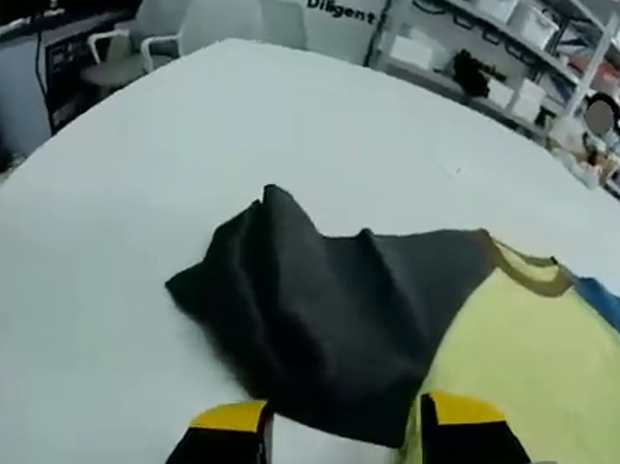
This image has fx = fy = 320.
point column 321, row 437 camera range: 11.9 cm
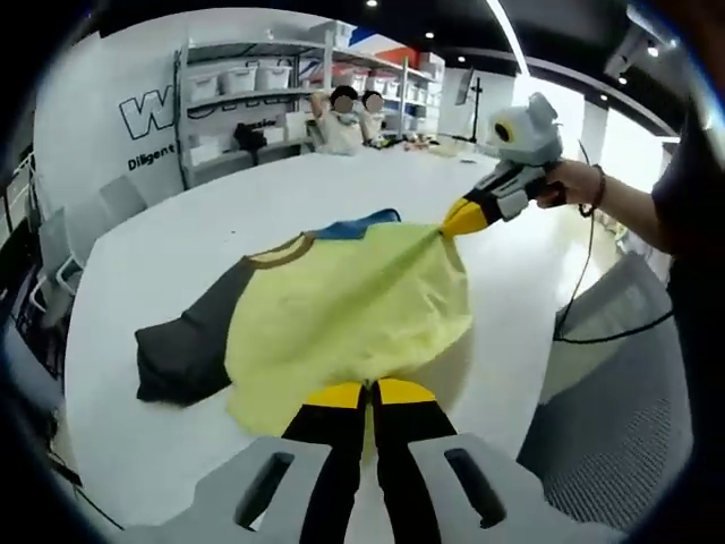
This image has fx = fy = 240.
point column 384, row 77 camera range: 282.4 cm
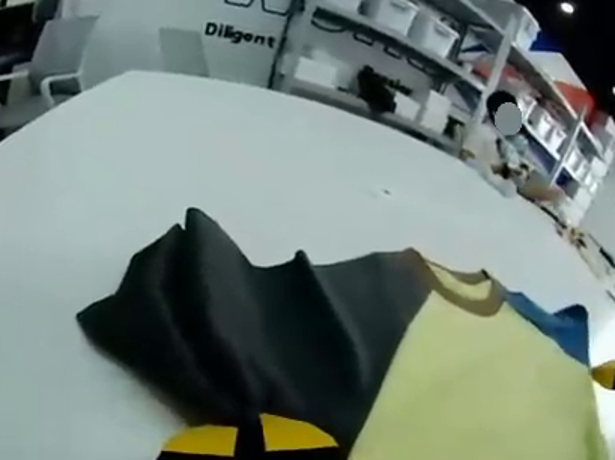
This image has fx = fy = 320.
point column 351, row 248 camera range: 26.1 cm
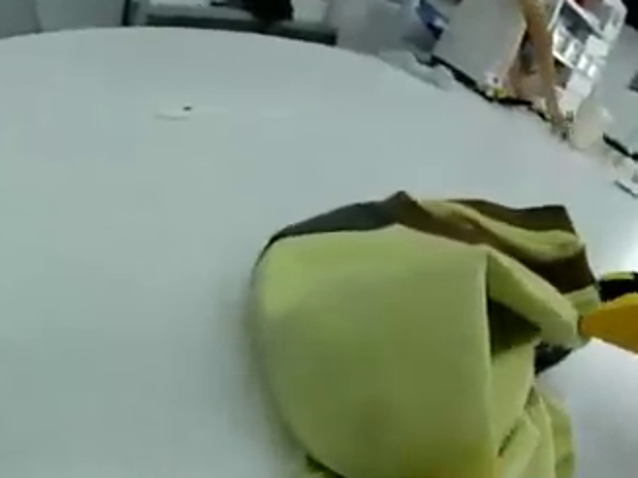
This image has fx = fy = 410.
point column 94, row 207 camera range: 22.1 cm
